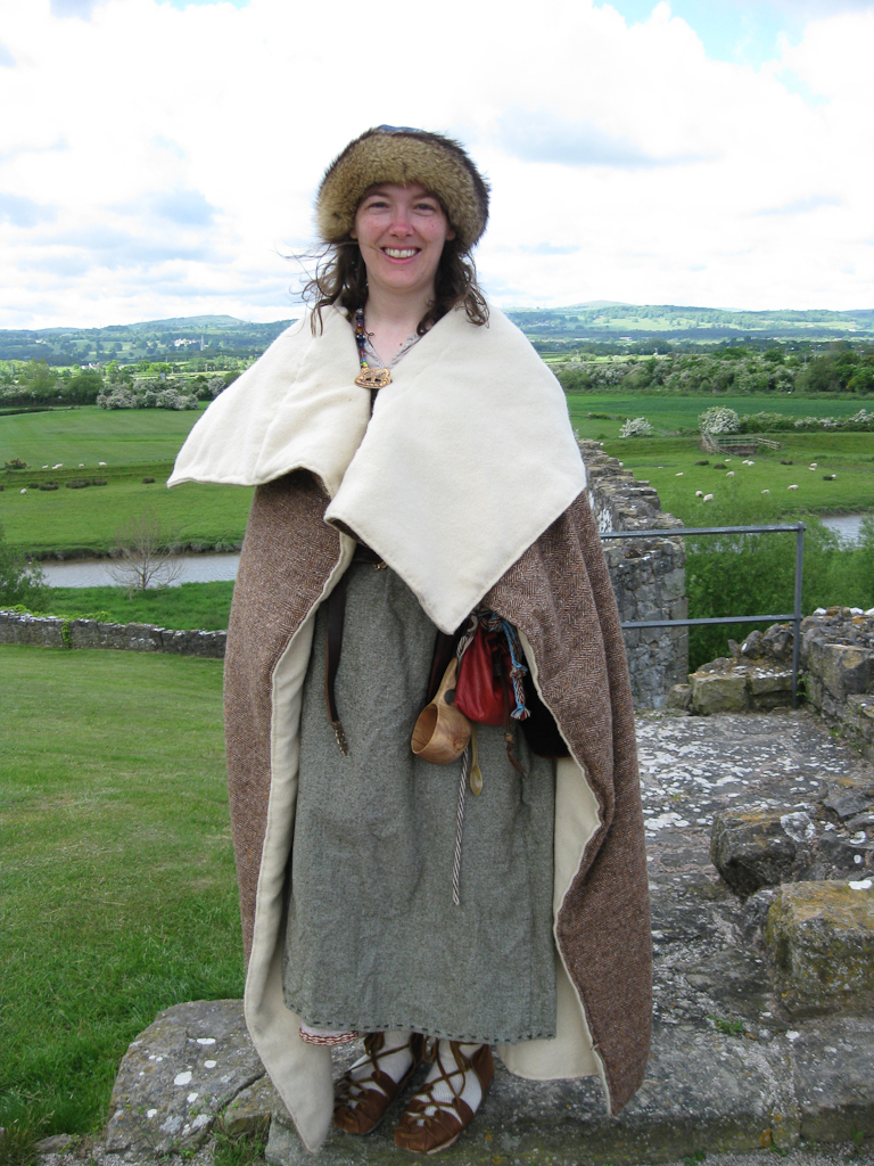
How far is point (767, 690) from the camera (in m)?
5.42
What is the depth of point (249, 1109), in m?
2.25
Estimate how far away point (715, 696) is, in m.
5.43
